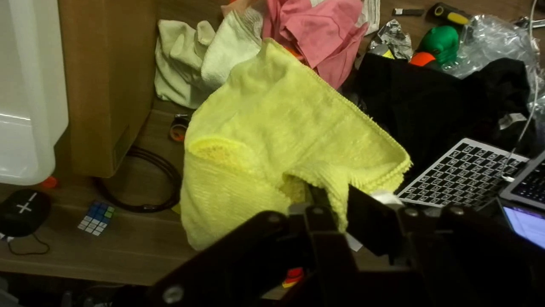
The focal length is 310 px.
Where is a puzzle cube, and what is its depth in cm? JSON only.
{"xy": [96, 217], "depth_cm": 79.7}
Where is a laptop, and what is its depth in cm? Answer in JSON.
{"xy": [532, 183], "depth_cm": 70.4}
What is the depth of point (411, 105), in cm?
58.1
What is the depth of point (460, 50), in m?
0.593
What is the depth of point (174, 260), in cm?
98.8
